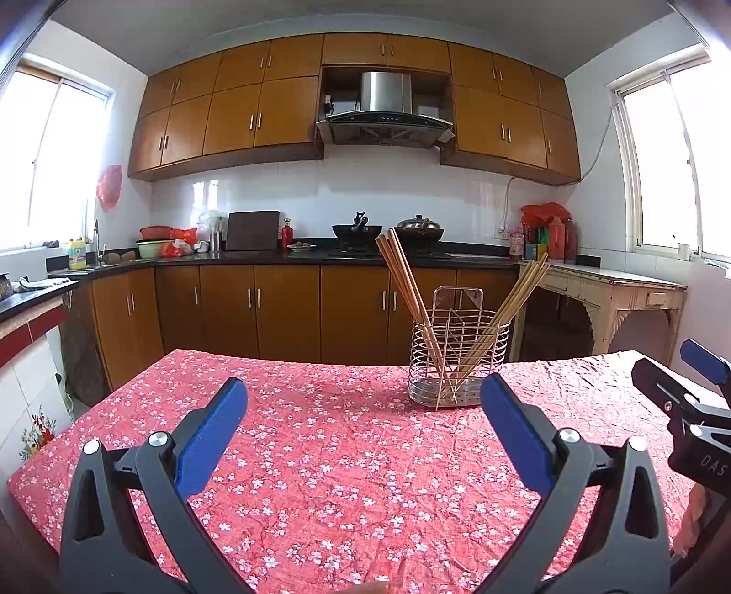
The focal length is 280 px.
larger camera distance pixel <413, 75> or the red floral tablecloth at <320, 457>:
pixel <413, 75>
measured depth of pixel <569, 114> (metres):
1.47
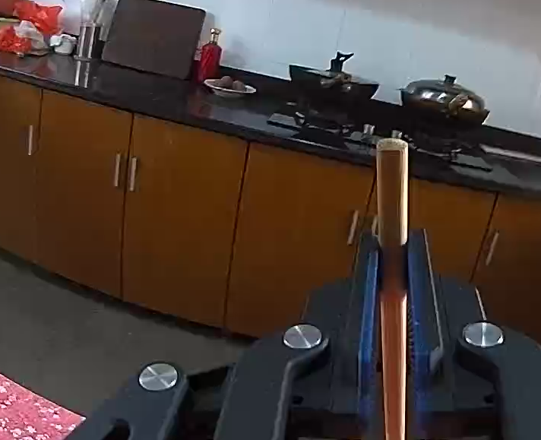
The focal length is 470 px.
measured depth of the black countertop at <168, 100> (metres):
1.46
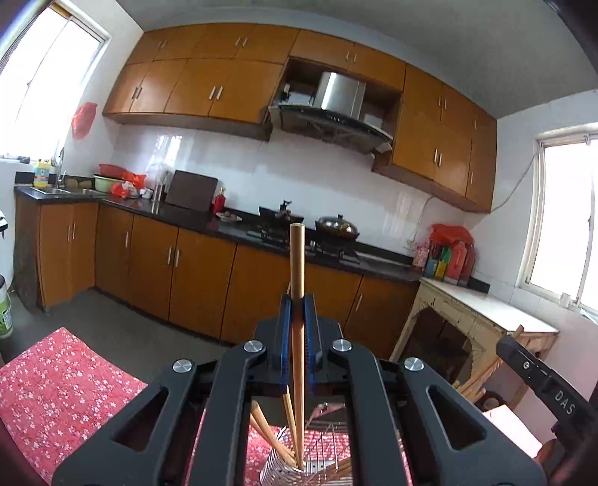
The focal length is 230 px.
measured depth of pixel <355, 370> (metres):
0.07
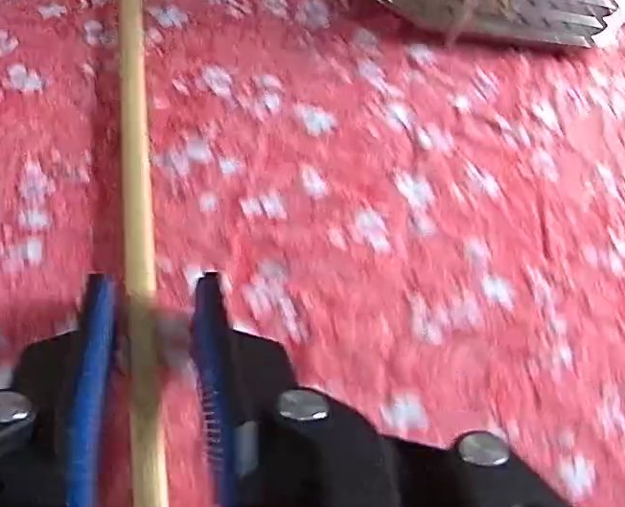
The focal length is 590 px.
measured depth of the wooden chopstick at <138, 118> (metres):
0.15
